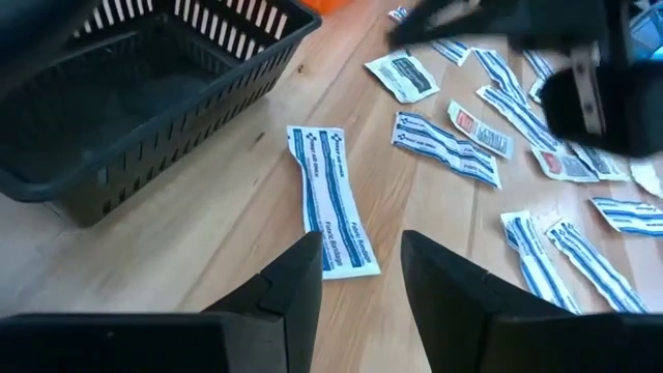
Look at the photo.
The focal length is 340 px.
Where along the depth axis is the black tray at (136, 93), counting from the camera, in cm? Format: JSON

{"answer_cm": 18.2}

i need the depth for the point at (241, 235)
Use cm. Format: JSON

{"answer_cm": 15.9}

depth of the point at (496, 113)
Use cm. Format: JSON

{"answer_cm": 30.7}

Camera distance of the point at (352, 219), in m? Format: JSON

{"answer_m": 0.186}

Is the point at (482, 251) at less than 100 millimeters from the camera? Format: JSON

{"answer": false}

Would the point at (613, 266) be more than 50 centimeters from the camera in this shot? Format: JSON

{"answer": false}

